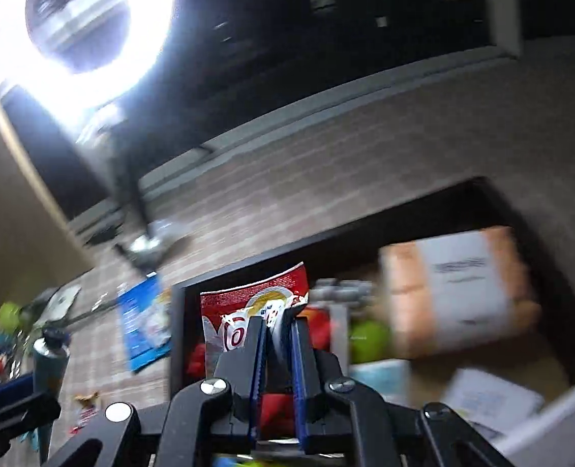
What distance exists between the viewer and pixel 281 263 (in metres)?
0.286

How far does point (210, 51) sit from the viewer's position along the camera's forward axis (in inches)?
17.60

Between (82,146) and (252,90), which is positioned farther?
(252,90)

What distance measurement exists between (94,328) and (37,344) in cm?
26.1

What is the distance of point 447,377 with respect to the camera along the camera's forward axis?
0.198 meters

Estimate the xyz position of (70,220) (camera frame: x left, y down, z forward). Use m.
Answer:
(0.468, -0.031, 0.563)

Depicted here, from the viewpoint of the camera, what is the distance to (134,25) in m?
0.254

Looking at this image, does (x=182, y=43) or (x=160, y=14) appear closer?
(x=160, y=14)

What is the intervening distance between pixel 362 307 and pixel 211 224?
0.853ft

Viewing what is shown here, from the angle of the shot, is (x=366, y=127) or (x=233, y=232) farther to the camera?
(x=366, y=127)

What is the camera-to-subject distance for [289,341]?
0.116m

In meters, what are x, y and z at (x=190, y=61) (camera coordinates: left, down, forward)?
(0.158, -0.288, 0.447)

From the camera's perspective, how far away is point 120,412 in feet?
0.206

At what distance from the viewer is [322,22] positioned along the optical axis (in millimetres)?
458

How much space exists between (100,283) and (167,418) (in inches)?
17.18

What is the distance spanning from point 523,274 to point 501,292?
2.8 cm

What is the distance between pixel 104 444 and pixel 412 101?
57.1 cm

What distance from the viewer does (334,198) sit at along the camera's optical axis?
37.7cm

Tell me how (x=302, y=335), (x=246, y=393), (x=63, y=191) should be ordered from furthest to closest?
(x=63, y=191) > (x=302, y=335) > (x=246, y=393)

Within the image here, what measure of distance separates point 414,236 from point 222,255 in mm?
220

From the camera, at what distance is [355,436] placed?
0.060 meters

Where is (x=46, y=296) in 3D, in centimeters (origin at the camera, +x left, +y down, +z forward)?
(41.5, 10.5, 41.5)

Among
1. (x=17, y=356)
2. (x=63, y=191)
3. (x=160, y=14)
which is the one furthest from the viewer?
(x=63, y=191)
